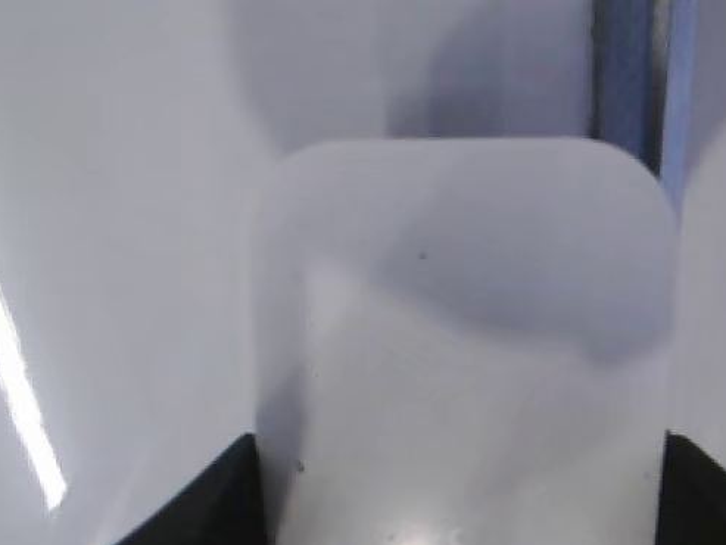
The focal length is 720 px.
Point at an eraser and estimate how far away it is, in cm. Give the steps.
Position in the image: (464, 411)
Opposite edges: (258, 422), (663, 422)
Size in the image = 663 − 258 = 405 px
Physical size ≈ 5.9 cm
Distance from the camera = focal length × physical size / size in the image = 720 × 5.9 / 405 = 10.5 cm
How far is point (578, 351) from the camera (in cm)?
10.2
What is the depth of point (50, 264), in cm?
15.2
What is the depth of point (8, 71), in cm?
13.6
